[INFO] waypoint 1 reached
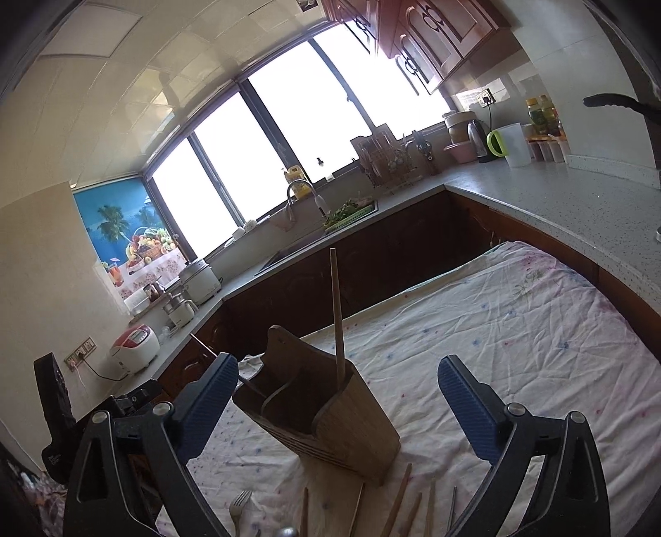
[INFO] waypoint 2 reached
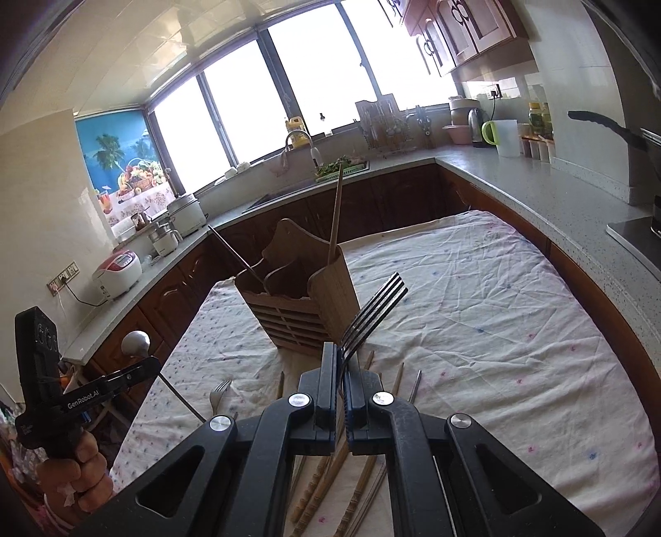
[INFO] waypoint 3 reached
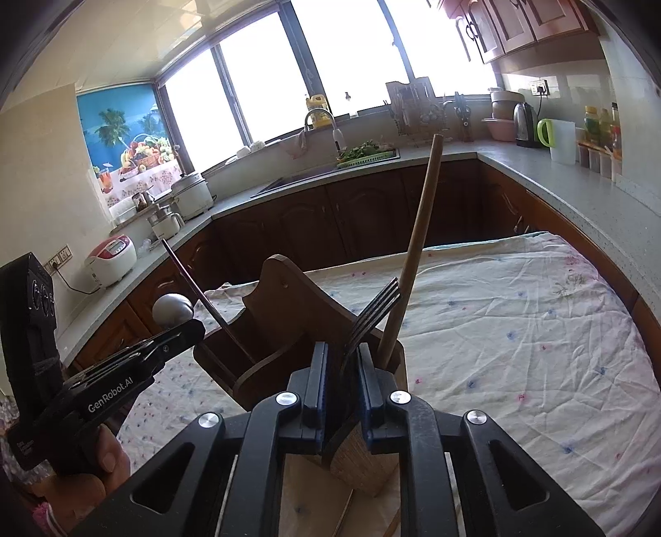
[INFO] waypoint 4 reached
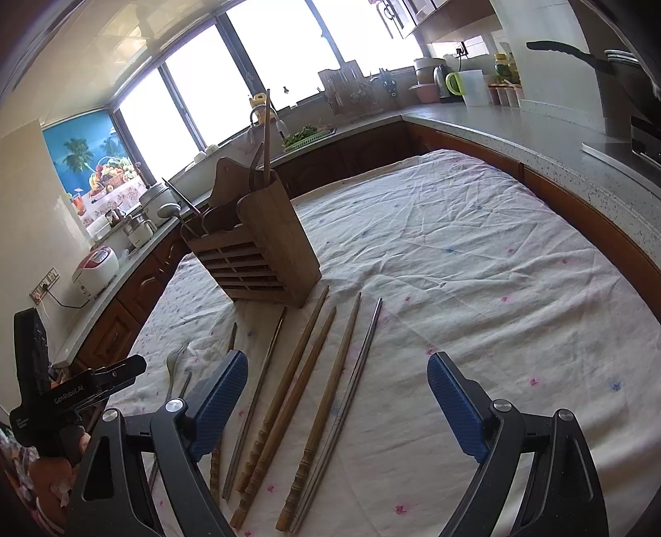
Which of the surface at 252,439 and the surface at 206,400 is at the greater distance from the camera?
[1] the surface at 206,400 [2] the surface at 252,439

[2] the surface at 252,439

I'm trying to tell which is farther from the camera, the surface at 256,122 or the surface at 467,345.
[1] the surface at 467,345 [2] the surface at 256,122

[2] the surface at 256,122

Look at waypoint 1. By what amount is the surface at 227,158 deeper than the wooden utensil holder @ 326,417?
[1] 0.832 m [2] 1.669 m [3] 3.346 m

[2] 1.669 m

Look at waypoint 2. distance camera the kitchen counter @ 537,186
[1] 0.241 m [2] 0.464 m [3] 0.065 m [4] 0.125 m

[2] 0.464 m

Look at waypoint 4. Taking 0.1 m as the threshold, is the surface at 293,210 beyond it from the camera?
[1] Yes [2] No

[1] Yes

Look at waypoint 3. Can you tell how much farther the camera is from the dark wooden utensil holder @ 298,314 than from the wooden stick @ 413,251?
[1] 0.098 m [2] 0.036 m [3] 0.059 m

[3] 0.059 m

